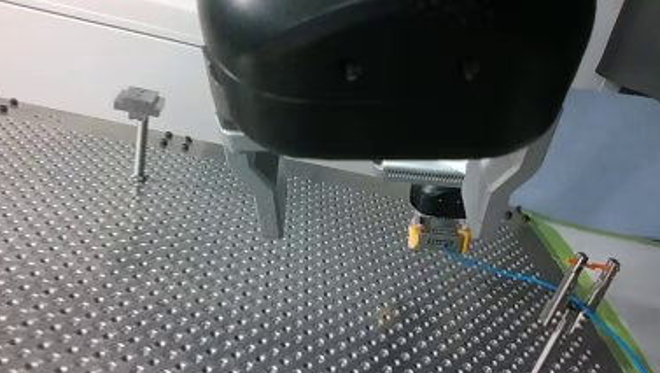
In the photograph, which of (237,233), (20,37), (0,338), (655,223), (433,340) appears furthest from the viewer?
(20,37)

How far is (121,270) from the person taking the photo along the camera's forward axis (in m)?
0.49

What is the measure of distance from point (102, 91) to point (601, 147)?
3.511ft

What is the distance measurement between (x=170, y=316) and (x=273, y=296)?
0.10 metres

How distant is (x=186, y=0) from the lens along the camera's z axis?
1.36 metres

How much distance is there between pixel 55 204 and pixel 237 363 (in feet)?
0.93

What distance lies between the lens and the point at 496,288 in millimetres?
624

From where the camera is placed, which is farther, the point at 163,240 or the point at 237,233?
the point at 237,233

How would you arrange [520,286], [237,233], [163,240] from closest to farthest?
1. [163,240]
2. [237,233]
3. [520,286]

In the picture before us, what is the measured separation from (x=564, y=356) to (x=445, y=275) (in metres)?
0.15

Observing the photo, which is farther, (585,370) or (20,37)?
(20,37)

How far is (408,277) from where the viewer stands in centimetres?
60.1

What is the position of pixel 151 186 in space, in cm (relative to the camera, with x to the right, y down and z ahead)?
(-21.4, 0.0, 64.4)

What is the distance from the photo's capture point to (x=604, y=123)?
1152mm

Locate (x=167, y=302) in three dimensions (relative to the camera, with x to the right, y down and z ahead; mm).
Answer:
(-144, 102, 472)

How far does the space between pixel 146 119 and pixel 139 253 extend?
17.4cm

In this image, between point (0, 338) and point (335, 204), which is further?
point (335, 204)

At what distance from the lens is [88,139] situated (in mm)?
715

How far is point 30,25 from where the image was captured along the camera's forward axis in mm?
1142

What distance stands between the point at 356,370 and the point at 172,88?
91.3 cm

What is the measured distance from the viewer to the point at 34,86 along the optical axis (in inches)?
46.98

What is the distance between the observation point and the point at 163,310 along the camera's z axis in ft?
1.51

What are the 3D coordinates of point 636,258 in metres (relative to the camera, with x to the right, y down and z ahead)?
(0.471, 0.110, 0.811)
